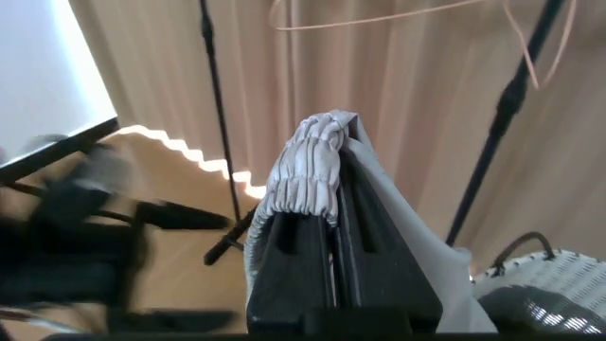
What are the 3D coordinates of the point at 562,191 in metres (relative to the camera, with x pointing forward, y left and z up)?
(0.781, -0.669, -0.053)

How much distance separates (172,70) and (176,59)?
70mm

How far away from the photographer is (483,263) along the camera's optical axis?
3.425 feet

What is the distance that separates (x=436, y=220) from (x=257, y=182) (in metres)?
0.810

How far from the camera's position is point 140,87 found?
153.9 centimetres

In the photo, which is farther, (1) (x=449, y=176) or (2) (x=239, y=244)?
(2) (x=239, y=244)

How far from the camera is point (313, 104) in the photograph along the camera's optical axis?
41.94 inches

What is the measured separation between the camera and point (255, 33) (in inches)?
40.09

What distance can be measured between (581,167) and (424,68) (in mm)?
439

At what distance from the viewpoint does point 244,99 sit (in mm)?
1205

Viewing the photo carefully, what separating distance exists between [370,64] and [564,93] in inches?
17.86

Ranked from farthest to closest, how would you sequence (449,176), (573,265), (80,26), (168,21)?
(80,26), (168,21), (449,176), (573,265)

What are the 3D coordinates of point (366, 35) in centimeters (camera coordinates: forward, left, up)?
(83.3, -17.9, 36.8)

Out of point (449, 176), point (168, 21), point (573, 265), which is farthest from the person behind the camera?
point (168, 21)

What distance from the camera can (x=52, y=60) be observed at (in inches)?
60.72

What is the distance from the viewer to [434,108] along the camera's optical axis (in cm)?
85.0

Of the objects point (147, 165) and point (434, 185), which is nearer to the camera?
point (434, 185)

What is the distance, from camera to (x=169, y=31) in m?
1.215

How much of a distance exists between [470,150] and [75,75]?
1.932 metres

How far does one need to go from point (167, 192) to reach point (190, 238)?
0.345m

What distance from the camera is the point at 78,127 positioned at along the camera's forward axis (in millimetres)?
1783

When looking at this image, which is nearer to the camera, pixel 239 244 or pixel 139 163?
pixel 239 244

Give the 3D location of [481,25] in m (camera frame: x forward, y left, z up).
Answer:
(0.687, -0.406, 0.329)
